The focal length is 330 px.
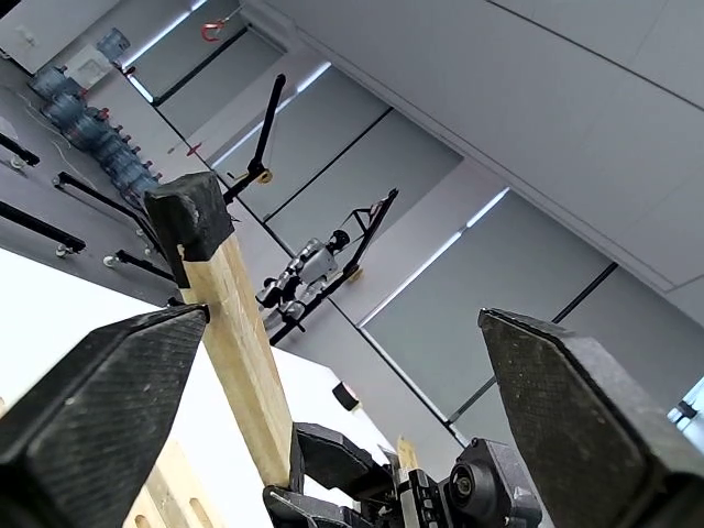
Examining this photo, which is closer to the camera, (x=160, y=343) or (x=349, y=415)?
(x=160, y=343)

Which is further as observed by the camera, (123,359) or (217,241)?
(217,241)

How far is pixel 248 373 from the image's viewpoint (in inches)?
4.71

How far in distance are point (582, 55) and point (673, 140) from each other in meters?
0.580

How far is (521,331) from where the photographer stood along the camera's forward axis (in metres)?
0.077

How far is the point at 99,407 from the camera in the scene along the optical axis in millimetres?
56

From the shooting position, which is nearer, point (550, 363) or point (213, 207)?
point (550, 363)

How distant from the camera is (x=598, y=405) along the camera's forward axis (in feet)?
0.178

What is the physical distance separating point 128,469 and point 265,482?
92 mm

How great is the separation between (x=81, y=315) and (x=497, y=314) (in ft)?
1.506

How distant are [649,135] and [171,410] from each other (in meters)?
2.251

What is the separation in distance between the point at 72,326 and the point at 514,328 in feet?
1.449

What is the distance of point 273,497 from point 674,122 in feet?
7.075

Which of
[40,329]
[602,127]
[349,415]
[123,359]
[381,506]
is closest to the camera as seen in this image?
[123,359]

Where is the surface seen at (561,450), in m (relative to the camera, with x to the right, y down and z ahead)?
(0.040, 0.031, 0.063)

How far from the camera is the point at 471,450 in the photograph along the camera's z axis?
0.188 m

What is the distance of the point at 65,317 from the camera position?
362mm

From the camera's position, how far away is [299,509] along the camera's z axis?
0.150 metres

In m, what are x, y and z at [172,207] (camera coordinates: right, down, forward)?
(-0.052, -0.023, 0.096)

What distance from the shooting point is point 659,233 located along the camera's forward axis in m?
1.904

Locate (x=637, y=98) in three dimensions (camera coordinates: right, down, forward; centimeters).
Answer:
(131.7, -87.5, 153.0)

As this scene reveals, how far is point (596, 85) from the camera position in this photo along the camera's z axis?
1.630 metres

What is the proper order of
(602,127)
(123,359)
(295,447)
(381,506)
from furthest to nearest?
(602,127) → (381,506) → (295,447) → (123,359)
